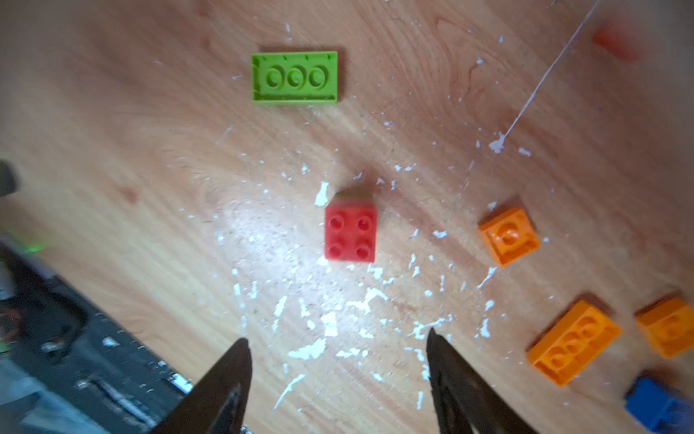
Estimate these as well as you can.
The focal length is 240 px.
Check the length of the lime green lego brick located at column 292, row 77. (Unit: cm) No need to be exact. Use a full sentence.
Tip to tip, the lime green lego brick located at column 292, row 77 measures about 6cm.
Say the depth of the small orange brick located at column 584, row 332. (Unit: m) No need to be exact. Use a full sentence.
Measured from the camera, the small orange brick located at column 584, row 332 is 0.20m away.
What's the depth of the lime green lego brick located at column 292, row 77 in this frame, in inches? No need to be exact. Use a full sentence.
The range from the camera to the lime green lego brick located at column 292, row 77 is 7in.
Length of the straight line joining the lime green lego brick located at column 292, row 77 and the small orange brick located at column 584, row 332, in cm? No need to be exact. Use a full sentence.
The lime green lego brick located at column 292, row 77 and the small orange brick located at column 584, row 332 are 30cm apart.
